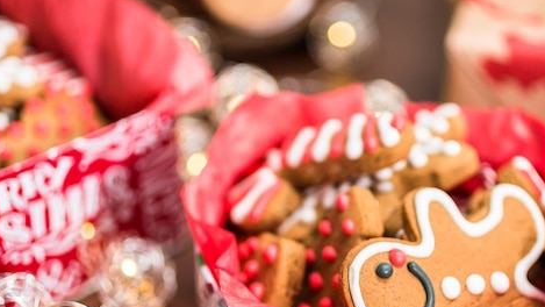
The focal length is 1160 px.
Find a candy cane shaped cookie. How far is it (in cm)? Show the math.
Position in the image: (345, 148)
Opposite edges: (275, 166), (413, 130)
Apparent span = √((413 − 275)² + (166 − 130)²) = 143 px
True span ≈ 5.7 cm
Depth = focal length × true span ÷ apparent span = 1160 × 5.7 ÷ 143 = 46.2 cm
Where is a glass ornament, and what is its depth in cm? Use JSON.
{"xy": [135, 278], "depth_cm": 50.8}
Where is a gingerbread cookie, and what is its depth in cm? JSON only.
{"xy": [447, 271], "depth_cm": 43.4}
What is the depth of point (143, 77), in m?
0.53
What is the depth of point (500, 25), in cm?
59.9
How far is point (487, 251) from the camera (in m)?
0.45
